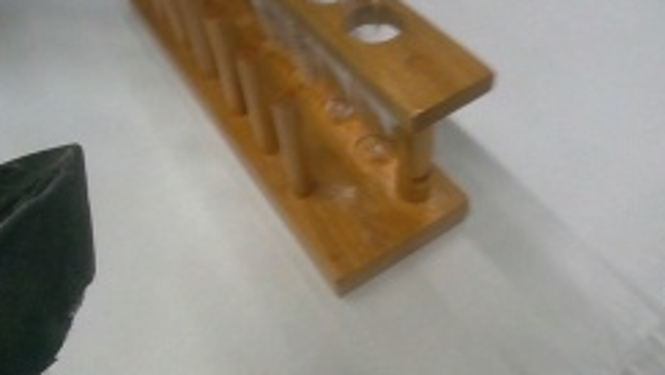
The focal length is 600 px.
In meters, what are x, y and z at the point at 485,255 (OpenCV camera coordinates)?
(0.064, 0.028, 0.252)

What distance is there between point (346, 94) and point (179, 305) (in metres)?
0.122

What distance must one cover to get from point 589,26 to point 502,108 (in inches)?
3.45

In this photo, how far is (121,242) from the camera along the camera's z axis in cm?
26.4

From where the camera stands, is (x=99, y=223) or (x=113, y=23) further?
(x=113, y=23)

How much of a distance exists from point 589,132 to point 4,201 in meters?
0.276

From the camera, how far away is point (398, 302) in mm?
241

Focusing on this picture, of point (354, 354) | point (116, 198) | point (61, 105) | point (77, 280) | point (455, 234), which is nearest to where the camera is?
point (77, 280)

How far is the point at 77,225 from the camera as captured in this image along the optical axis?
8.2 cm

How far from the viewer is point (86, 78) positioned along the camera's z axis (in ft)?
1.089

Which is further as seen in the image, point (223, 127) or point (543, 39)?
point (543, 39)

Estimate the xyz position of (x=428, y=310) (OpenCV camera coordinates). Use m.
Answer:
(0.037, 0.048, 0.239)

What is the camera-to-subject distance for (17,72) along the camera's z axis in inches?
13.32

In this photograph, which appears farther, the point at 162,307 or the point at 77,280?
the point at 162,307

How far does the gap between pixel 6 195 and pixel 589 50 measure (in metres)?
0.321

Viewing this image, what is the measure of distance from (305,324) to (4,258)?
0.180 meters

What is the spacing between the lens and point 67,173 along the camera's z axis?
0.258ft

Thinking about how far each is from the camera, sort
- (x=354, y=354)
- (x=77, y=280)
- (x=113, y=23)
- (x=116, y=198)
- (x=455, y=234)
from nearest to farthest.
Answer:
1. (x=77, y=280)
2. (x=354, y=354)
3. (x=455, y=234)
4. (x=116, y=198)
5. (x=113, y=23)

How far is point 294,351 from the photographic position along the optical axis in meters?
0.232

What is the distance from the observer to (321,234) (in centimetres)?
24.4

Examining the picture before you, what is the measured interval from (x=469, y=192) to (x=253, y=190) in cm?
9.9

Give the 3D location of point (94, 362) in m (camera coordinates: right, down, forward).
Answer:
(-0.091, 0.067, 0.232)

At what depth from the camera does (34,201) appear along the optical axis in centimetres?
7.1
